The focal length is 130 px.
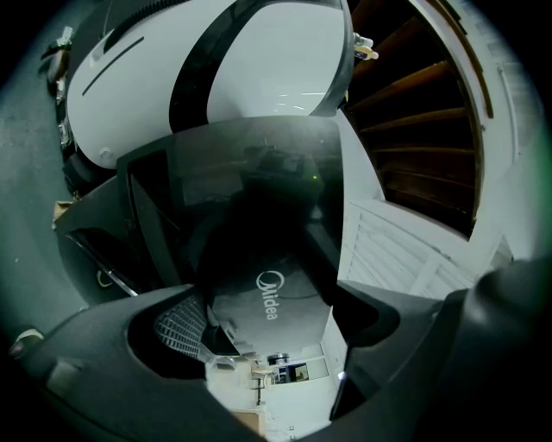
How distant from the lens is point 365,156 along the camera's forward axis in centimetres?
139.1

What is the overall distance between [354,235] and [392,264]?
1102 mm

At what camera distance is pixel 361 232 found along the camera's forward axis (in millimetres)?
2440

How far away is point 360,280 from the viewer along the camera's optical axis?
2479 mm

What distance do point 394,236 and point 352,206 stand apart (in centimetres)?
98.8

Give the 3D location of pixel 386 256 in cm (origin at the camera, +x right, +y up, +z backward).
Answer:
(189.8, -62.7, -175.3)

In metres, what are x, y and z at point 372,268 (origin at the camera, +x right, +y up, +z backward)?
(1.932, -0.955, -2.133)

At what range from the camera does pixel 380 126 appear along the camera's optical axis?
35.66 inches

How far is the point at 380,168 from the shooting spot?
1341mm

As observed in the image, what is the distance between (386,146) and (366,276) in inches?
98.26

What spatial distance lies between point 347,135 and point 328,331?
18.069ft

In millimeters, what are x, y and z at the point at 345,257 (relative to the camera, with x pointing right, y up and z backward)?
(1846, -986, -3064)

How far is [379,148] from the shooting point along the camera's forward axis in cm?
112.7

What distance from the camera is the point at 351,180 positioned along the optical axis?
1571mm

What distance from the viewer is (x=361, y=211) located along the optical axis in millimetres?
2050

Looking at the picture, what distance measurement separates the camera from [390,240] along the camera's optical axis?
5.480 ft
